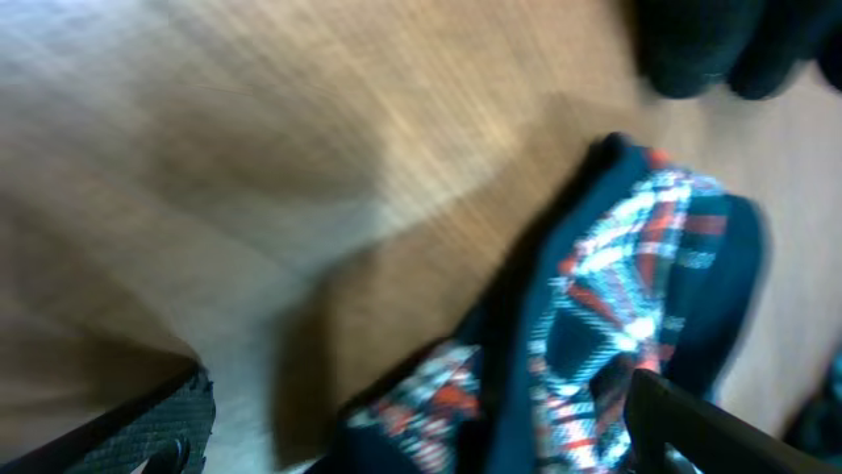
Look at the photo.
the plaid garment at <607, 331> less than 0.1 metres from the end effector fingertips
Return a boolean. True
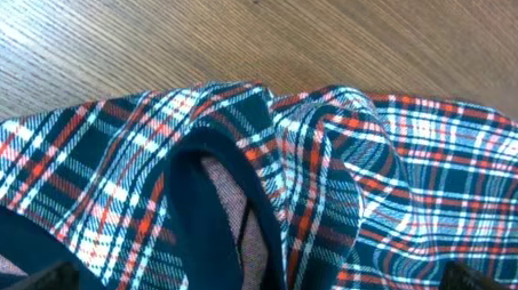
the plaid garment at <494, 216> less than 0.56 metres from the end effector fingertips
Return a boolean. True
